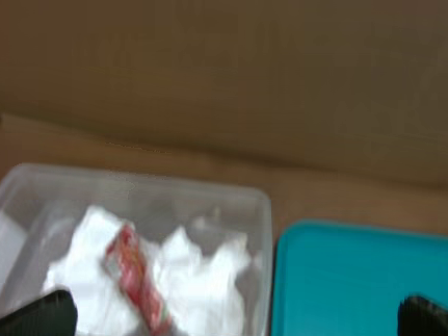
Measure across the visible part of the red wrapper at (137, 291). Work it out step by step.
Real span ~ 13.1 cm
Edges: (115, 237), (155, 335)
Span in pixels = sqrt((155 - 115)**2 + (335 - 237)**2) = 106 px
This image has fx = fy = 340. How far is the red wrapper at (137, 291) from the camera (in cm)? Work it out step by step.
Depth = focal length * real span / span in pixels = 340 * 13.1 / 106 = 42.0 cm
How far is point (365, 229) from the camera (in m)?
0.489
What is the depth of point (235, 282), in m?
0.433
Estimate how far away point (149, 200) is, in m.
0.419
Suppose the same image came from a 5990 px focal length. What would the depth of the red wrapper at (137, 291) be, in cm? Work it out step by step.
Depth = focal length * real span / span in pixels = 5990 * 13.1 / 106 = 740.3 cm
